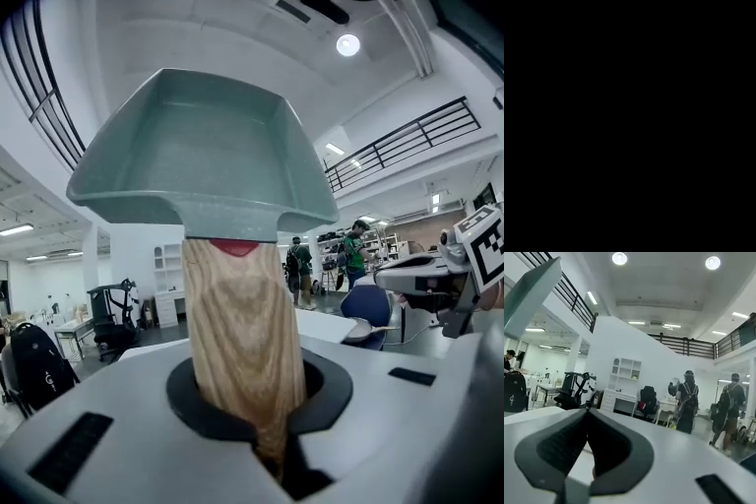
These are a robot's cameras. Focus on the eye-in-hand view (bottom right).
Find the distance between pixel (655, 299) and the camera. In m, please. Answer in JSON.
Answer:
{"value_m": 5.88}
how far away is pixel (690, 352) from pixel (655, 299)
In m, please. Answer in JSON.
Answer:
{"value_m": 3.54}
Please identify which of pixel (556, 390) and pixel (616, 299) is nearest the camera. Answer in JSON.
Answer:
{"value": "pixel (556, 390)"}
